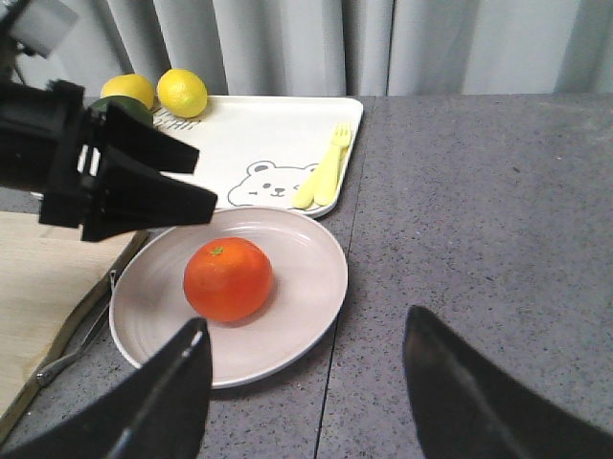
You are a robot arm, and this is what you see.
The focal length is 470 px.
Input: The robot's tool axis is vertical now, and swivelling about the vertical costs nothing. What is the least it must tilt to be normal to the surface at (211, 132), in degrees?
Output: 0
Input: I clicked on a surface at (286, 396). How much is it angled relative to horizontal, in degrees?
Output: 0
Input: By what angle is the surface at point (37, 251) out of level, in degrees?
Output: 1
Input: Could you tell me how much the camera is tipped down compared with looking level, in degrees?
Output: 40
